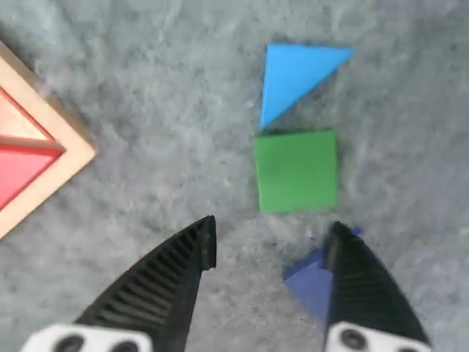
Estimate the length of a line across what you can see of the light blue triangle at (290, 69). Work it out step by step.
Actual span ~ 2.5 cm
Edge pixels: (269, 44), (308, 92)
Span in the image = sqrt((308 - 269)**2 + (92 - 44)**2) = 62 px
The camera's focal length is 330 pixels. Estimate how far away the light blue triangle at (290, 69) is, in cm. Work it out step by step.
Depth = focal length * actual span / span in the image = 330 * 2.5 / 62 = 13.3 cm
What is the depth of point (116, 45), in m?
0.138
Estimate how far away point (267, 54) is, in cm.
13.3
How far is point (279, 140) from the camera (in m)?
0.149
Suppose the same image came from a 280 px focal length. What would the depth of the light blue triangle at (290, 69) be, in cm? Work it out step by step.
Depth = focal length * actual span / span in the image = 280 * 2.5 / 62 = 11.3 cm
